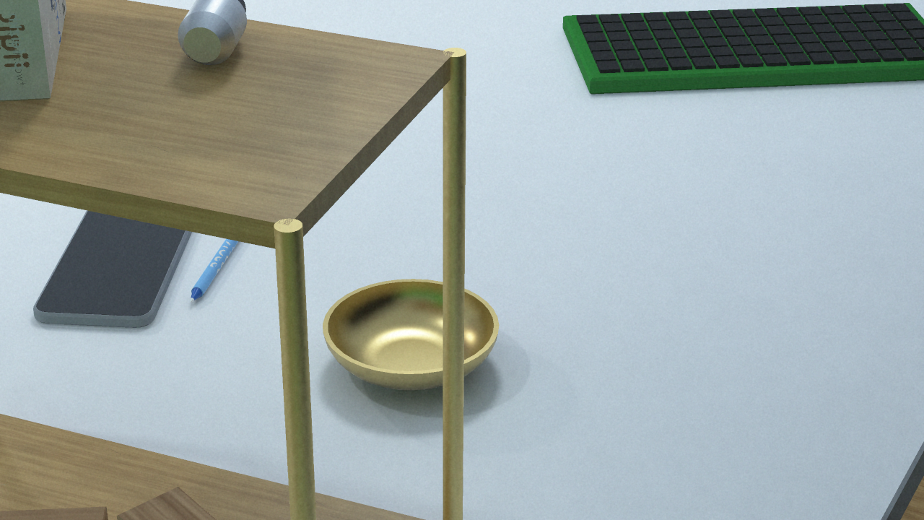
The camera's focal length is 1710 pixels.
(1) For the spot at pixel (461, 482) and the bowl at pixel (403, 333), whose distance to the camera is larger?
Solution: bowl at pixel (403, 333)
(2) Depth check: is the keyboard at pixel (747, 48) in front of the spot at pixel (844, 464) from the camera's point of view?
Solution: no
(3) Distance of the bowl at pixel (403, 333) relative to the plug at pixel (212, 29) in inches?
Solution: 14
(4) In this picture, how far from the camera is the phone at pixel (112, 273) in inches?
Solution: 42
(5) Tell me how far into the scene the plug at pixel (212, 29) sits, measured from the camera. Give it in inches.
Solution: 28
